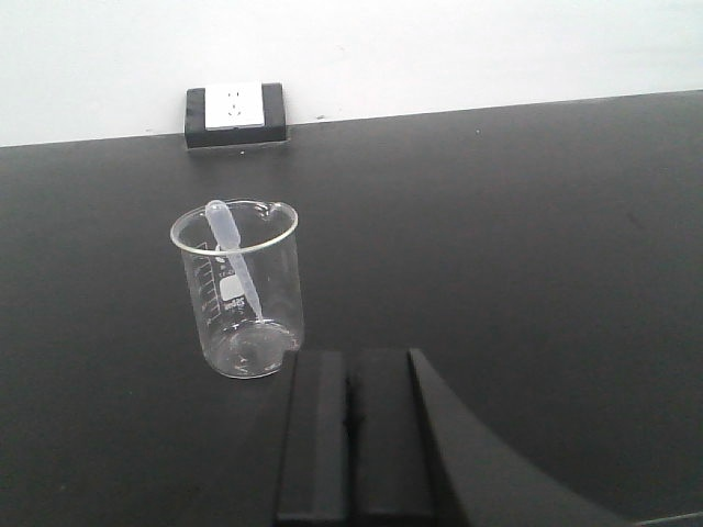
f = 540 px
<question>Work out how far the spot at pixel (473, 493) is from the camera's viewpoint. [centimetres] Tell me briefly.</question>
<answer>The camera is 6.8 cm from the spot at pixel (473, 493).</answer>
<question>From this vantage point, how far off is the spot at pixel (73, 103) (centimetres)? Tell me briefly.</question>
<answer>It's roughly 83.1 cm from the lens.</answer>
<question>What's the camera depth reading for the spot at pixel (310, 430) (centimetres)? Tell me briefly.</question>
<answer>About 8.7 cm.</answer>
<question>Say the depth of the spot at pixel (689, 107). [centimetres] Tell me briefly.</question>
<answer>It's roughly 83.0 cm from the lens.</answer>
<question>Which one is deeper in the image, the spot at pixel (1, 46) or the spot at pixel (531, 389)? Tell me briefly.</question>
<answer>The spot at pixel (1, 46), it's more distant.</answer>
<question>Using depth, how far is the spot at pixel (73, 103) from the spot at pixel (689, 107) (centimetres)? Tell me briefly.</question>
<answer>Around 93.5 cm.</answer>
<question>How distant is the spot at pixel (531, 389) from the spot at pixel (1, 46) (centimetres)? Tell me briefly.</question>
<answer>Looks like 84.5 cm.</answer>
